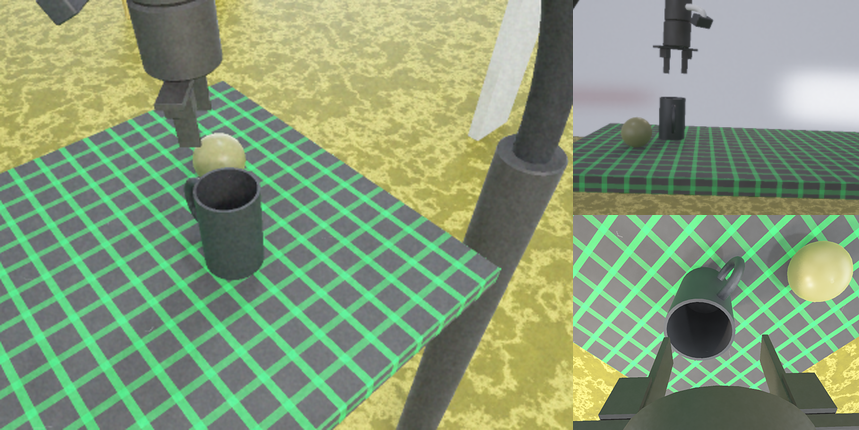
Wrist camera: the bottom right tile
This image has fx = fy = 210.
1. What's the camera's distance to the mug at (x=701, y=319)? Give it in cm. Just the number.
28.2
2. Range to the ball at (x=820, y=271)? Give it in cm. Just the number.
21.1
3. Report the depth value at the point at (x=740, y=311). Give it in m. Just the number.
0.302
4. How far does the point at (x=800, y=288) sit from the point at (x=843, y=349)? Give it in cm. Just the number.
148.3
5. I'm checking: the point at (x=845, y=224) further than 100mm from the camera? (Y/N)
Y
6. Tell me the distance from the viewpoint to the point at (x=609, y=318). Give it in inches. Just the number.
12.1
